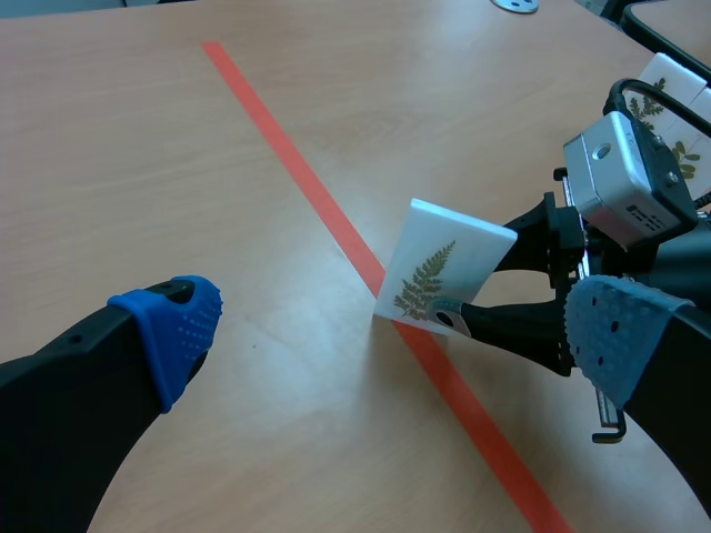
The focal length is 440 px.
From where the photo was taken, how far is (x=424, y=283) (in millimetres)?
255

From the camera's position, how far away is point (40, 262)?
0.284 m

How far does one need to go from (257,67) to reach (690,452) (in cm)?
45.3

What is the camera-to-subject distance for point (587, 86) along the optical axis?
0.495m

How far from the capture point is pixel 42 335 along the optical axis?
10.19 inches

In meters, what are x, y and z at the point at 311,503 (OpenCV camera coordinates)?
(-0.025, 0.122, 0.232)

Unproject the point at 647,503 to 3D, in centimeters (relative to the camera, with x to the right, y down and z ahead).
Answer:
(17.1, 13.6, 25.6)

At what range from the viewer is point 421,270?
0.809 feet

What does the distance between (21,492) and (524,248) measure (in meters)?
0.242

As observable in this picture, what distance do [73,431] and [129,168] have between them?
319mm

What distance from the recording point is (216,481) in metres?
0.231

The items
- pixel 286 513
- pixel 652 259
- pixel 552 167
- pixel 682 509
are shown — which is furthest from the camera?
pixel 552 167

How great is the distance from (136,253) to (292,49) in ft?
0.923

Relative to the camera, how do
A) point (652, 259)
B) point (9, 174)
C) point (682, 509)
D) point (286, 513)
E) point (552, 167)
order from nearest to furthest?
point (652, 259), point (286, 513), point (682, 509), point (9, 174), point (552, 167)

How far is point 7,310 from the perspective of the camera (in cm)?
26.4

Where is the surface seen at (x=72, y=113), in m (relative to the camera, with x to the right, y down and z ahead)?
(-0.240, -0.135, 0.361)

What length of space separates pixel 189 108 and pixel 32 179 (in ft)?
0.446

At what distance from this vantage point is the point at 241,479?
23.4 cm

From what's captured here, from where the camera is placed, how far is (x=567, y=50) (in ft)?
1.737

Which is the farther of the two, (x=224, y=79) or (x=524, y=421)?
(x=224, y=79)

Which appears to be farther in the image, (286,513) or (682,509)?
(682,509)

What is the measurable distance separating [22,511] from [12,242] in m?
0.298
